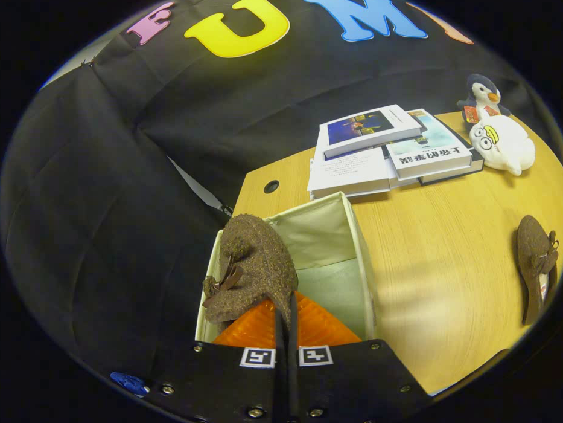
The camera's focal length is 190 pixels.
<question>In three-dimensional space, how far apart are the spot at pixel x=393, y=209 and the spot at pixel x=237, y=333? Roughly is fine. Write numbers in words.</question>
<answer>Thirty-five centimetres.</answer>
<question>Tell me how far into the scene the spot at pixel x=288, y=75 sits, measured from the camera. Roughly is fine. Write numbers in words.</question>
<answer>Forty-four centimetres.</answer>
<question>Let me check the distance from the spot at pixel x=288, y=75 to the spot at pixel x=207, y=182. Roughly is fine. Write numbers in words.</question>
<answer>Fifty-nine centimetres.</answer>
